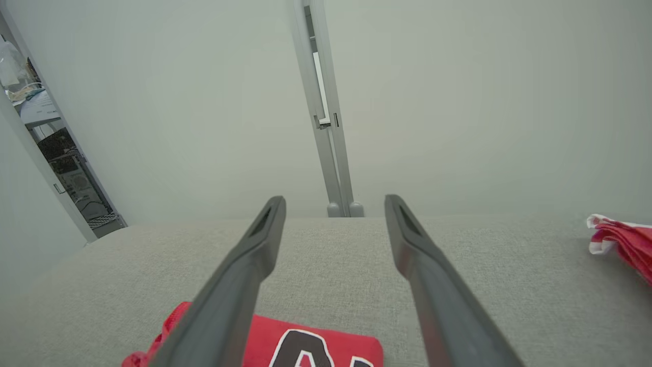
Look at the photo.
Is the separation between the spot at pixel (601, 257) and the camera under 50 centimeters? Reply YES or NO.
YES
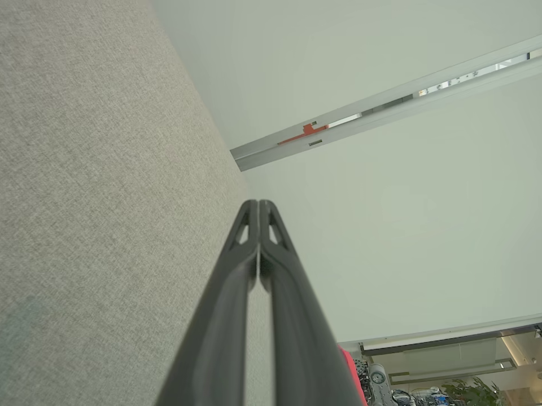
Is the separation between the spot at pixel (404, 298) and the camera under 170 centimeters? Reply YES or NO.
YES
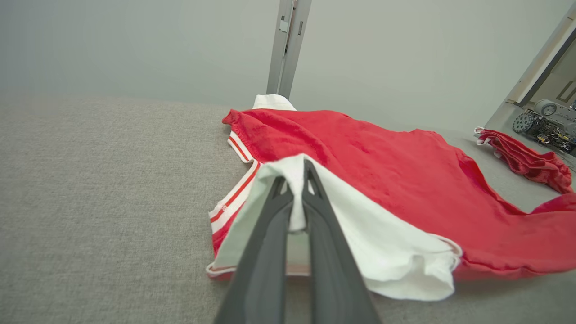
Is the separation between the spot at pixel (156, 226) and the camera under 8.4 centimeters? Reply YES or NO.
NO
